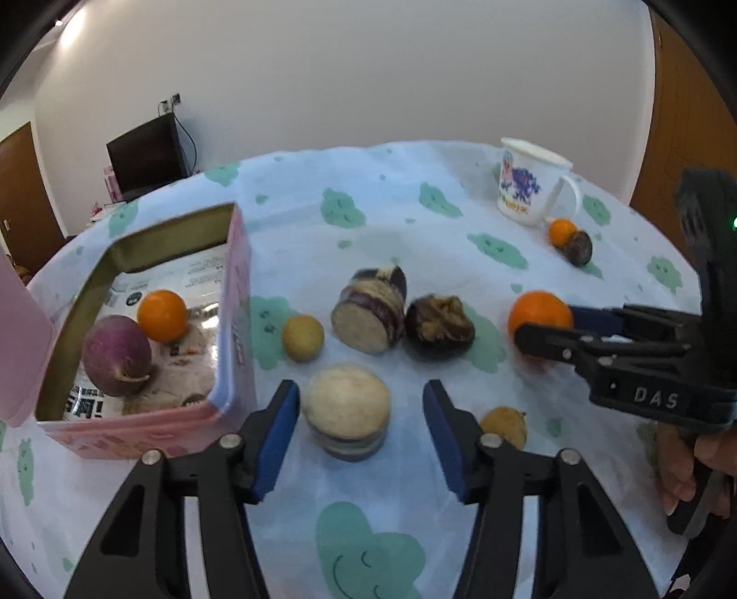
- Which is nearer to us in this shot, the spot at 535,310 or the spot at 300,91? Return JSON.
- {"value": "spot at 535,310"}
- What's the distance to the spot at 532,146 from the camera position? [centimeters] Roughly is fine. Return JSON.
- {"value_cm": 28}
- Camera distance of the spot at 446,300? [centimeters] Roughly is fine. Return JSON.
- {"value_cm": 16}
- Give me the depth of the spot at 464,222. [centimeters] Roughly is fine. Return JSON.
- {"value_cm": 29}
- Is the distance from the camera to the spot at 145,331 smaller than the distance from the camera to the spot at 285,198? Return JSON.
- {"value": true}
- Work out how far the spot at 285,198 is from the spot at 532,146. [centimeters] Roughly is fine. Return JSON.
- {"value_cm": 33}
